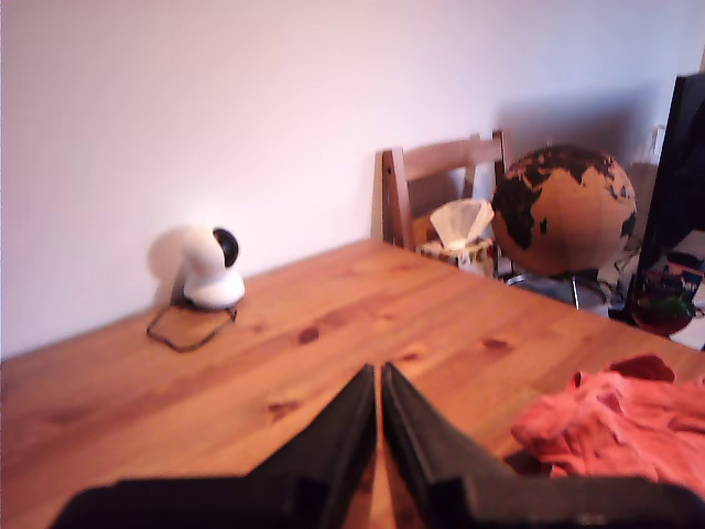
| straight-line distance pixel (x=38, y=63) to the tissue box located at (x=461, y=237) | 0.765 metres |
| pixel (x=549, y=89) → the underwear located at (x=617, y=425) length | 1.113 metres |
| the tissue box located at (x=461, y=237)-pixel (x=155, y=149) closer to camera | pixel (x=155, y=149) |
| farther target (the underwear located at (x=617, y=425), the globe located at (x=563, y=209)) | the globe |
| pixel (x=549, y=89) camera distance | 1.308 metres |
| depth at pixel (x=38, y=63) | 0.570 metres |
